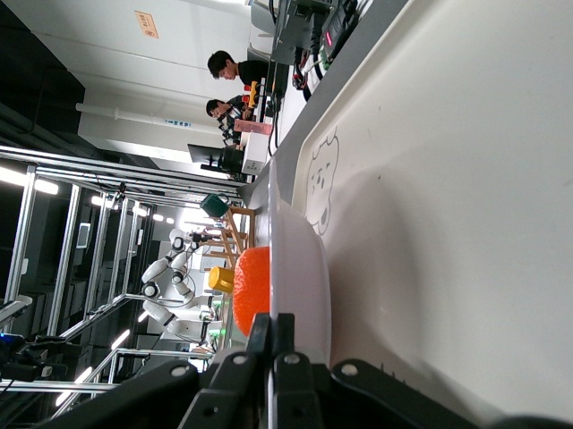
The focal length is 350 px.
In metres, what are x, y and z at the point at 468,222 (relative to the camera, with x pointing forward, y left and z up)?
(0.124, -0.065, -0.003)

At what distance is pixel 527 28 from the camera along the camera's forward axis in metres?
0.111

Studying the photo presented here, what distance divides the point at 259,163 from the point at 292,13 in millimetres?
699

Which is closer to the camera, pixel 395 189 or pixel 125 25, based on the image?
pixel 395 189

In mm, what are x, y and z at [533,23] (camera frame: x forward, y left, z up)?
(109, -77, 61)

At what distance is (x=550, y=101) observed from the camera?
0.098m

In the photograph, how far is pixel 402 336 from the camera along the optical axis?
0.155 metres

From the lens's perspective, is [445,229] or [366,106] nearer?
[445,229]

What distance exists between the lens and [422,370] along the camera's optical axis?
0.451ft

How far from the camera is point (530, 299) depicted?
0.095m

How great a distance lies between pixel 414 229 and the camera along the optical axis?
0.159 metres

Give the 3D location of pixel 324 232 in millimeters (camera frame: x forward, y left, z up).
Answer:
(306, -31, -15)

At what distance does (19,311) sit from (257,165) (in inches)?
29.10

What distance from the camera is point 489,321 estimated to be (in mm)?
108

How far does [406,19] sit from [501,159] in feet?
0.367

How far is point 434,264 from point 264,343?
75 millimetres

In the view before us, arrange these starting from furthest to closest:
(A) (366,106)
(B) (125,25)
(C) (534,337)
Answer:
1. (B) (125,25)
2. (A) (366,106)
3. (C) (534,337)

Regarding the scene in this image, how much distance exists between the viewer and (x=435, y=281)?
138 millimetres

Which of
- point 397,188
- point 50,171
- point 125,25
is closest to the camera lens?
point 397,188

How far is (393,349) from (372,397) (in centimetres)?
7.1

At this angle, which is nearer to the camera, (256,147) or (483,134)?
(483,134)

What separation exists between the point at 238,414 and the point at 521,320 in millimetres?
82

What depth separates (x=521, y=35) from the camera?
11.3cm
